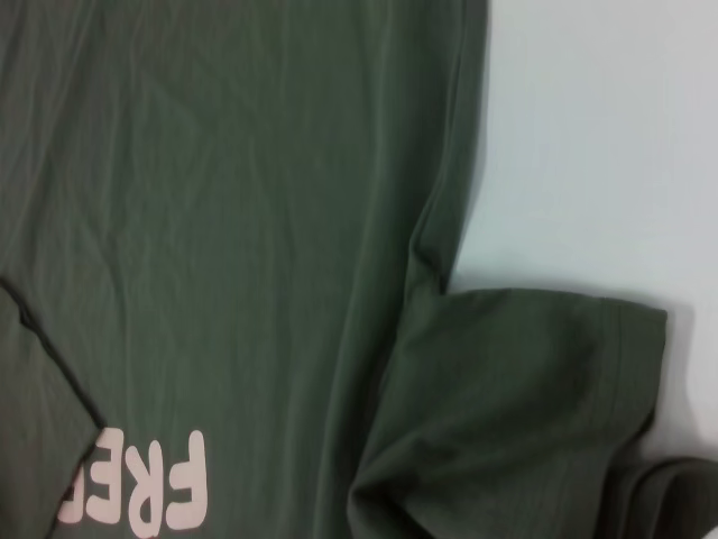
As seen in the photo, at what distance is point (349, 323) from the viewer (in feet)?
0.940

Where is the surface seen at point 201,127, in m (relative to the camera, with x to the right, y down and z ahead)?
(-0.092, -0.081, 0.382)

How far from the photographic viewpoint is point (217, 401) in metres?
0.341

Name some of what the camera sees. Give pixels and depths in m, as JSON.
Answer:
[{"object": "shirt", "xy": [226, 226], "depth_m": 0.356}]

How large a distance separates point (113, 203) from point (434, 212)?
0.811 ft

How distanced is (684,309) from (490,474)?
3.24 inches

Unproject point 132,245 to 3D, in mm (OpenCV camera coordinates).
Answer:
(-139, -16, 410)

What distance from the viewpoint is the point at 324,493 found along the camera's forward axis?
277 mm

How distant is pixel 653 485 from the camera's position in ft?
0.648

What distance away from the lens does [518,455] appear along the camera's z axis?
226mm

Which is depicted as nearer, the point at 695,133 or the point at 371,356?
the point at 695,133

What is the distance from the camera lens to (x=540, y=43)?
0.253 m

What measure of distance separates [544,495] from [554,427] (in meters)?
0.021

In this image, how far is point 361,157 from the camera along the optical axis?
0.982ft

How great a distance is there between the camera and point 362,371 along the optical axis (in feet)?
0.907

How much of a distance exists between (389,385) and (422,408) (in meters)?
0.019

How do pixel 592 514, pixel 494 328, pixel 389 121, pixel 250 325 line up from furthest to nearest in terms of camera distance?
pixel 250 325, pixel 389 121, pixel 494 328, pixel 592 514

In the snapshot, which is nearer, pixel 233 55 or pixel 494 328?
pixel 494 328
